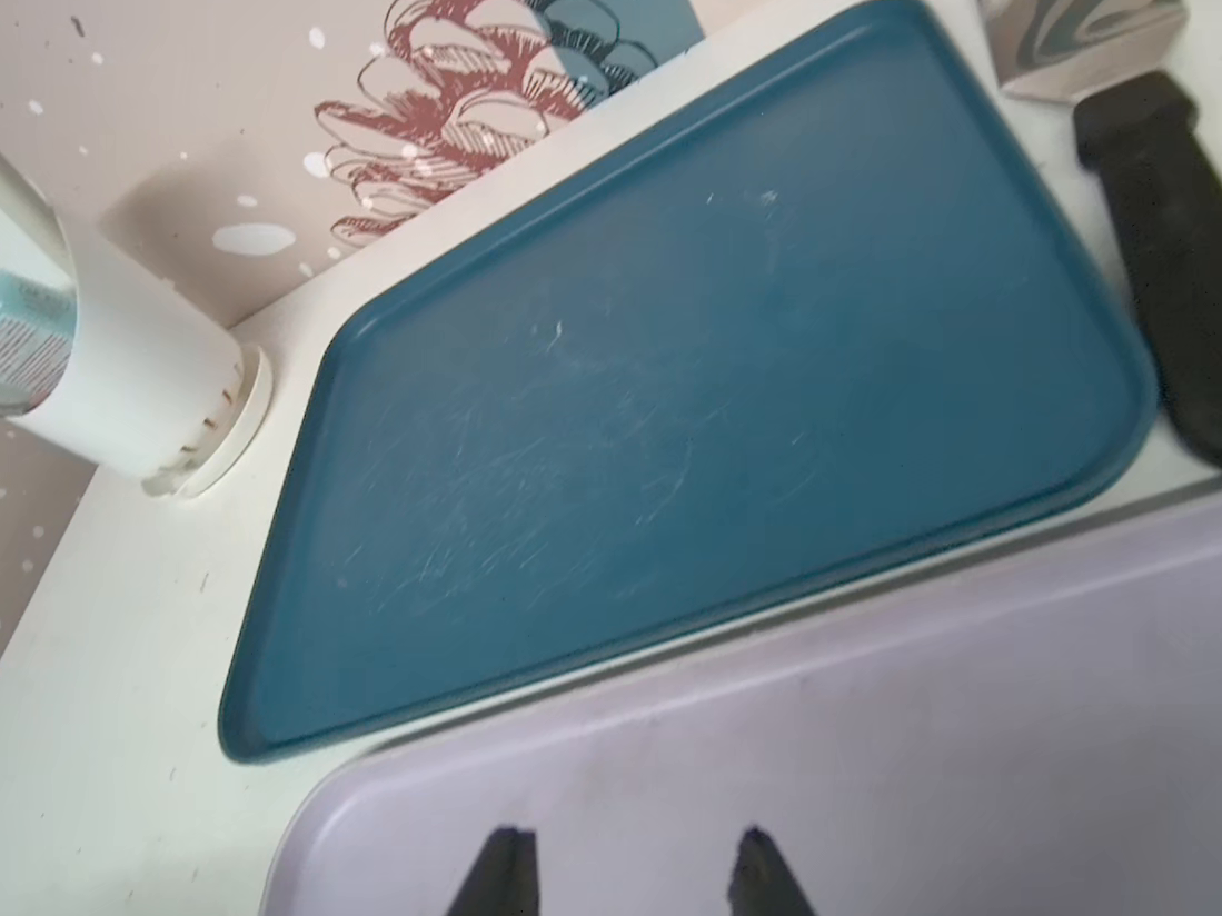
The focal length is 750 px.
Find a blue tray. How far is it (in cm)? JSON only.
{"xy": [782, 359], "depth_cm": 27.9}
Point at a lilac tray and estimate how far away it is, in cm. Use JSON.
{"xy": [1219, 795], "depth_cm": 15.7}
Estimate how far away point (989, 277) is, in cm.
25.0
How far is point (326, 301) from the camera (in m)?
0.552
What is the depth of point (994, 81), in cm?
30.2
